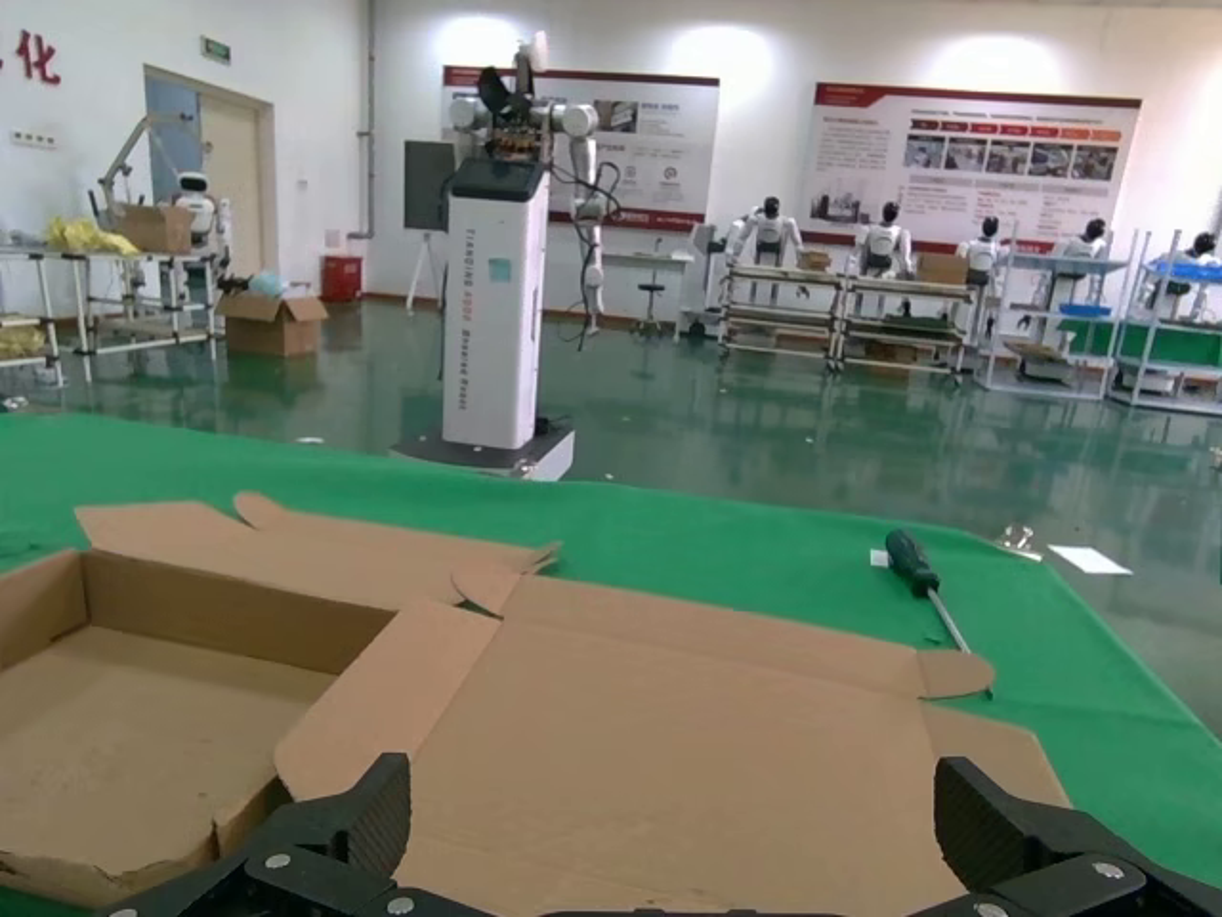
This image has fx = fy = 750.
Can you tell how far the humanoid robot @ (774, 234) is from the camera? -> 6183 mm.
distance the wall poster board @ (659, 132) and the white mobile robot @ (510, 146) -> 4219 mm.
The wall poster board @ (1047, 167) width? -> 1138 mm.
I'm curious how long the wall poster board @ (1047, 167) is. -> 2458 mm.
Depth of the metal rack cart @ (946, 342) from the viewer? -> 5965 mm.
